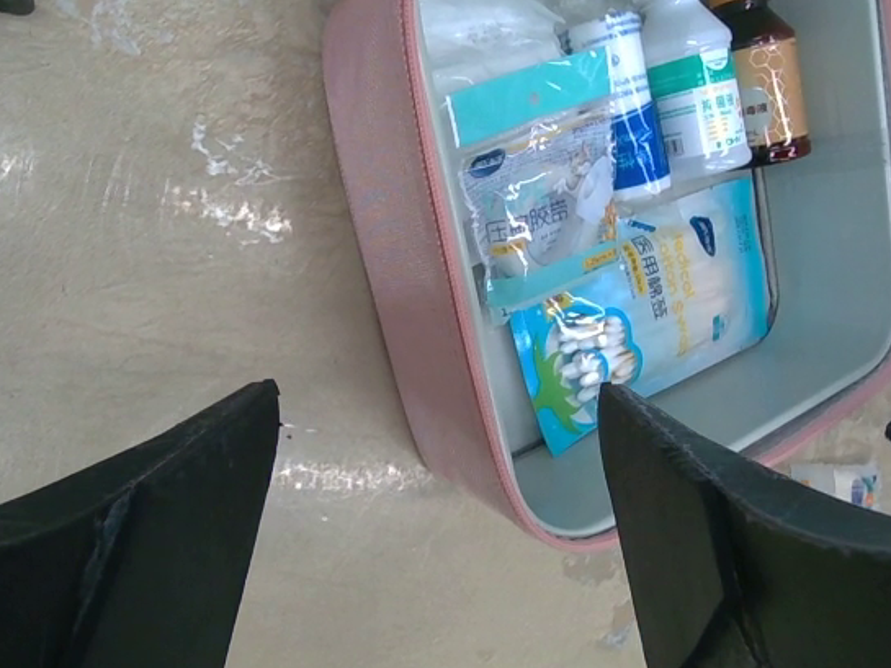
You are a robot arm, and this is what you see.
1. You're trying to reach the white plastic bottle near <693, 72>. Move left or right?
Pretty sure it's right.
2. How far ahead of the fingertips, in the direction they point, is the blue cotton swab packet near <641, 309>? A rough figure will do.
Approx. 12 cm.
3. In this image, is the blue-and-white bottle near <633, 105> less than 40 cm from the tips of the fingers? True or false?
true
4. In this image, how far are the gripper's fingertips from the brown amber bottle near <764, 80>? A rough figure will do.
26 cm.
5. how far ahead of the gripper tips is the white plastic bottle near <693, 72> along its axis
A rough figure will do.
18 cm from the fingertips.
